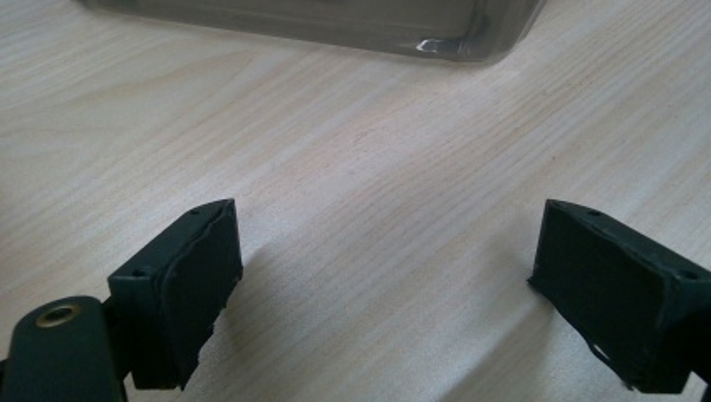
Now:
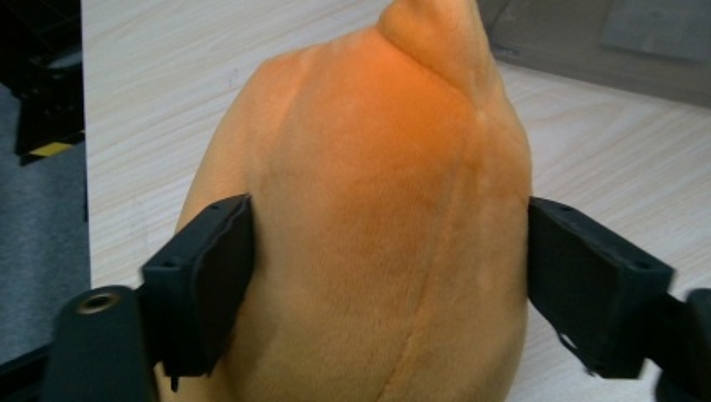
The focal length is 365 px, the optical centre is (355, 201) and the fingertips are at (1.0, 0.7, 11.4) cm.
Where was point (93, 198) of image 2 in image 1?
out of view
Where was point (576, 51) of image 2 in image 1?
out of view
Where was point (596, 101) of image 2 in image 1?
[223, 51]
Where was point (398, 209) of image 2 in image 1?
out of view
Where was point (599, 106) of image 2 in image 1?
[226, 57]
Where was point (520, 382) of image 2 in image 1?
out of view
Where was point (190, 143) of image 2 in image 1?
out of view
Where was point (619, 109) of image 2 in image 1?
[250, 59]
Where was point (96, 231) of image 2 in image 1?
out of view
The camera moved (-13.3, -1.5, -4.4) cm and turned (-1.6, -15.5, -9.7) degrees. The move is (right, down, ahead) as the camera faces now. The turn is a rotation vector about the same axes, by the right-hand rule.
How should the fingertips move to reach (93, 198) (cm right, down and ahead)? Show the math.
In image 1: out of view, so can't triangulate
Depth by eye: about 22.7 cm
Right of the camera: about -16.5 cm
Down from the camera: about -0.2 cm
Offset = (right, down, depth) - fingertips = (-16.5, -0.2, 22.7) - (1.0, 0.7, 11.4) = (-17.5, -0.9, 11.3) cm
Between the fingers? no
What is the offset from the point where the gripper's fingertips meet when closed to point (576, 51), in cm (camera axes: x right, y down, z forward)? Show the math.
In image 1: out of view, so can't triangulate
Depth by eye: about 21.4 cm
Right of the camera: about 13.1 cm
Down from the camera: about -8.9 cm
Offset = (right, down, depth) - fingertips = (13.1, -8.9, 21.4) - (1.0, 0.7, 11.4) = (12.1, -9.6, 10.0) cm
Between the fingers? no
